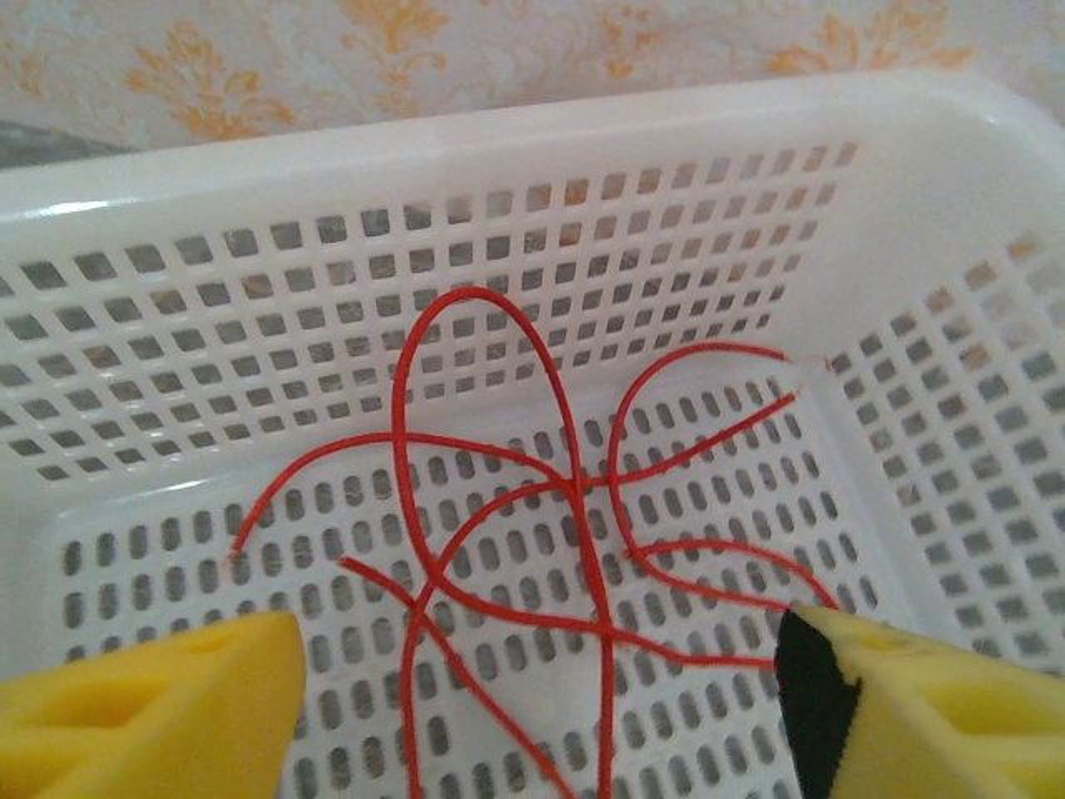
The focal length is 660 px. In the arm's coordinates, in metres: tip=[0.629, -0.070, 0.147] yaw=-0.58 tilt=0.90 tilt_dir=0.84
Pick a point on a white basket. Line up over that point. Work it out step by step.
White basket: pixel (208, 303)
Spot straight below the gripper: (469, 674)
Gap right in the image ≈ -0.074 m
Gap up in the image ≈ 0.083 m
Image right, in the arm's axes = (cos(yaw), sin(yaw)) = (cos(-0.58), sin(-0.58)) = (0.836, -0.548)
Image up, in the arm's axes = (-sin(yaw), cos(yaw)) = (0.548, 0.836)
Move = gap right × image right + gap up × image up = -0.074 × (0.836, -0.548) + 0.083 × (0.548, 0.836) = (-0.016, 0.110) m
Goal = tip + move = (0.629, -0.070) + (-0.016, 0.110) = (0.613, 0.040) m
Distance to move = √((-0.016)² + 0.110²) = 0.111 m
Lined up to begin with (within 0.02 m)? 0.111 ≥ 0.02, so no
